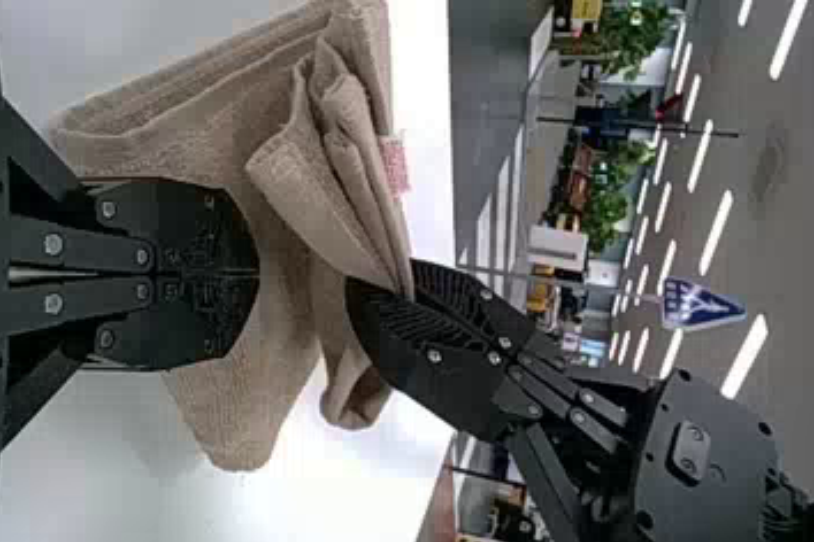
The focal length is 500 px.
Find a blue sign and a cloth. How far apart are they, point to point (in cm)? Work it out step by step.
Blue sign: pixel (697, 308), depth ≈ 312.5 cm
Cloth: pixel (258, 120), depth ≈ 19.4 cm
Gap in the image plane ≈ 180.6 cm
Depth gap = 312.5 - 19.4 = 293.1 cm
Straight-line distance = √(gap in the image plane² + depth gap²) = √(180.6² + 293.1²) = 344.3 cm
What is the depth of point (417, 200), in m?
0.504
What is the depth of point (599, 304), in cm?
938.3
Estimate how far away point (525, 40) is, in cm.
561.0
